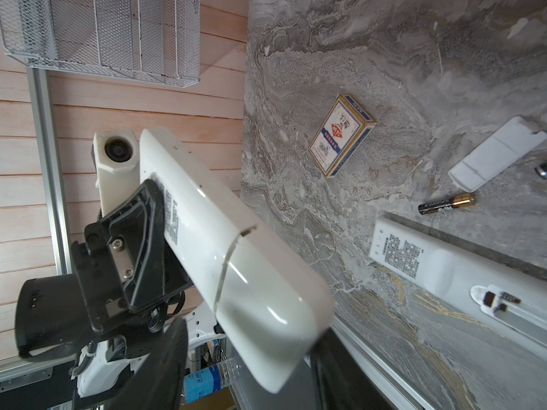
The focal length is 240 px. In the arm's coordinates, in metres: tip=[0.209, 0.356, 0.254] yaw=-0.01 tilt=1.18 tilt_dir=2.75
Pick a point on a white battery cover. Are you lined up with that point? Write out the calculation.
White battery cover: at (497, 153)
Spot straight below the gripper: (242, 329)
Error right in the image ≈ -0.011 m, ignoring height (the point only appears right of the landing spot because of the viewpoint)
Error up in the image ≈ 0.070 m
Image right, in the arm's axes = (cos(yaw), sin(yaw)) = (cos(-0.01), sin(-0.01)) = (1.000, -0.010)
Image up, in the arm's axes = (-sin(yaw), cos(yaw)) = (0.010, 1.000)
Move = error right * image right + error up * image up = -0.011 * (1.000, -0.010) + 0.070 * (0.010, 1.000) = (-0.010, 0.070) m
Target = tip + move = (0.209, 0.356) + (-0.010, 0.070) = (0.199, 0.426) m
Distance to move = sqrt((-0.010)^2 + 0.070^2) = 0.071 m
Lined up (within 0.02 m)? 0.071 >= 0.02, so no
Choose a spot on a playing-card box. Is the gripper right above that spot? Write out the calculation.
Playing-card box: at (342, 135)
Spot straight below the gripper: (242, 329)
Error right in the image ≈ -0.155 m, ignoring height (the point only appears right of the landing spot because of the viewpoint)
Error up in the image ≈ 0.097 m
Image right, in the arm's axes = (cos(yaw), sin(yaw)) = (cos(-0.01), sin(-0.01)) = (1.000, -0.010)
Image up, in the arm's axes = (-sin(yaw), cos(yaw)) = (0.010, 1.000)
Move = error right * image right + error up * image up = -0.155 * (1.000, -0.010) + 0.097 * (0.010, 1.000) = (-0.154, 0.099) m
Target = tip + move = (0.209, 0.356) + (-0.154, 0.099) = (0.055, 0.455) m
Distance to move = sqrt((-0.154)^2 + 0.099^2) = 0.183 m
Lined up (within 0.02 m)? 0.183 >= 0.02, so no
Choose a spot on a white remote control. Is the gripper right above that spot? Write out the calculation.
White remote control: at (451, 272)
Spot straight below the gripper: (242, 329)
Error right in the image ≈ -0.026 m, ignoring height (the point only appears right of the landing spot because of the viewpoint)
Error up in the image ≈ -0.028 m, ignoring height (the point only appears above the landing spot because of the viewpoint)
Image right, in the arm's axes = (cos(yaw), sin(yaw)) = (cos(-0.01), sin(-0.01)) = (1.000, -0.010)
Image up, in the arm's axes = (-sin(yaw), cos(yaw)) = (0.010, 1.000)
Move = error right * image right + error up * image up = -0.026 * (1.000, -0.010) + (-0.028) * (0.010, 1.000) = (-0.026, -0.028) m
Target = tip + move = (0.209, 0.356) + (-0.026, -0.028) = (0.183, 0.328) m
Distance to move = sqrt((-0.026)^2 + (-0.028)^2) = 0.038 m
Lined up (within 0.02 m)? 0.038 >= 0.02, so no
